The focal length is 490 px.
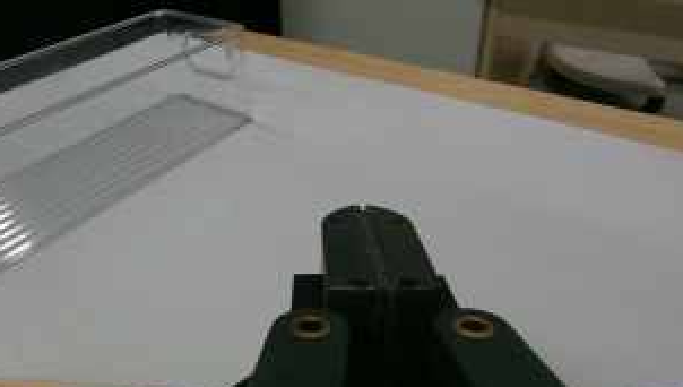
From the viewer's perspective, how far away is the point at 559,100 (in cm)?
45.7

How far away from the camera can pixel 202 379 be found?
204mm

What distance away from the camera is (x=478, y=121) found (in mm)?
385

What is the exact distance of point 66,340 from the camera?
0.223 metres

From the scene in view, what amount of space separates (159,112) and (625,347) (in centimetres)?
30.3

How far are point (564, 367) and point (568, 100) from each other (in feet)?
1.034

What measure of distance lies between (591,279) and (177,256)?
0.711 ft

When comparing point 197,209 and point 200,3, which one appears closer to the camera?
point 197,209

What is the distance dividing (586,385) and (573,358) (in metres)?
0.013

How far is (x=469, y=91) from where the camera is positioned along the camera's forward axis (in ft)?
1.566

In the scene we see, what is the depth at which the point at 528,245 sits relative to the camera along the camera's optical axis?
270 millimetres

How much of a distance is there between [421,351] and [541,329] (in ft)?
0.554

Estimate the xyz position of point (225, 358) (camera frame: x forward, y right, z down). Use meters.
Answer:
(0.213, -0.052, 0.073)

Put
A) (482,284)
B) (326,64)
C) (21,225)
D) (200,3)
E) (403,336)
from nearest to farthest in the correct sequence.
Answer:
1. (403,336)
2. (482,284)
3. (21,225)
4. (326,64)
5. (200,3)

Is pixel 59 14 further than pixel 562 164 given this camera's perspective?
Yes

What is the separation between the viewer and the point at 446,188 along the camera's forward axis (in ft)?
1.034

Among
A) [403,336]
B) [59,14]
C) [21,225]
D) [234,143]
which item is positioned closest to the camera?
[403,336]

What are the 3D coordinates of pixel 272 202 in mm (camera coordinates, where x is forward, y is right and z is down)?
(309, -44, 6)

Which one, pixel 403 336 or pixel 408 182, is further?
pixel 408 182

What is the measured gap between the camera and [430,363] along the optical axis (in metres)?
0.071

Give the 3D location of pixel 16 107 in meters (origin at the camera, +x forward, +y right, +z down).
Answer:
(0.316, -0.214, -0.057)

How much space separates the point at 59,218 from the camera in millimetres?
296

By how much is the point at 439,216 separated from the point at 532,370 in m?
0.234
